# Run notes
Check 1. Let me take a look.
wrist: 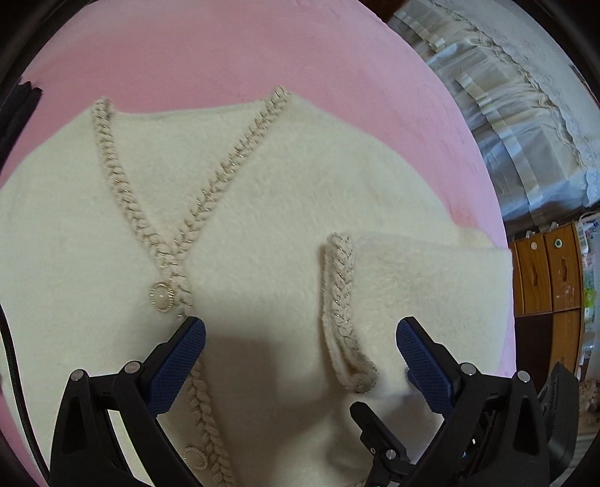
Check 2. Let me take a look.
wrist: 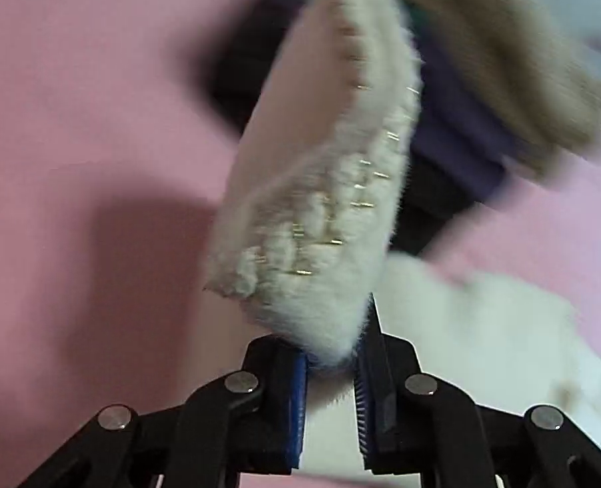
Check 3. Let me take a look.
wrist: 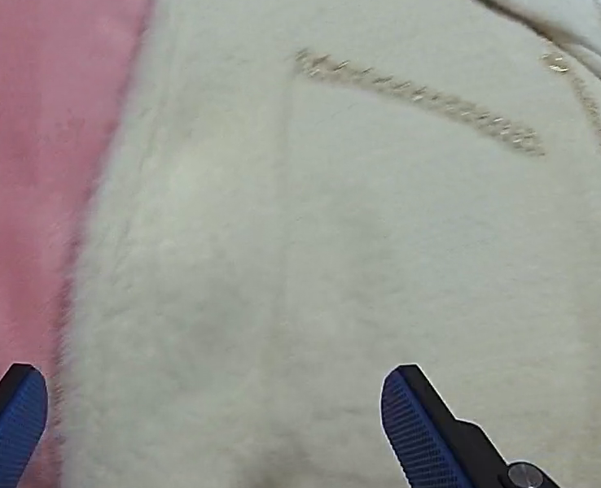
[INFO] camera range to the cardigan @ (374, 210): 20 cm.
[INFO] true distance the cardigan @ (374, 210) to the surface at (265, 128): 5 cm.
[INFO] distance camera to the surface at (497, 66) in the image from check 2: 21 cm.
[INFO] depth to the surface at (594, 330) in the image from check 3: 22 cm.
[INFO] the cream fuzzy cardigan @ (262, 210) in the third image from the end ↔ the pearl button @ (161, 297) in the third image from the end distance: 10 cm.
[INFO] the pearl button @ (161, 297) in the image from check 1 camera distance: 14 cm.
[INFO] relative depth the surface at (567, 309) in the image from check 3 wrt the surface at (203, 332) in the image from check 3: 7 cm.
